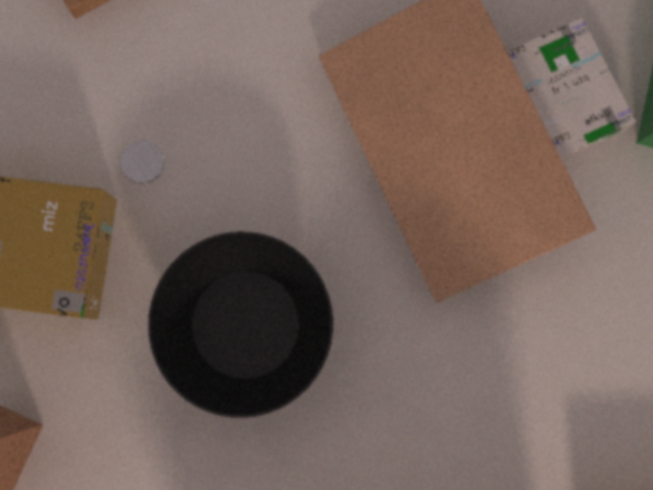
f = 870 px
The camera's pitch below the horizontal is 84°.
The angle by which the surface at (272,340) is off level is 0°.
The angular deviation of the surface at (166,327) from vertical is 25°.
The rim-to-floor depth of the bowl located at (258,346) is 34 mm.
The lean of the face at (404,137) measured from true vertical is 75°.
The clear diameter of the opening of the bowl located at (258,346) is 88 mm.
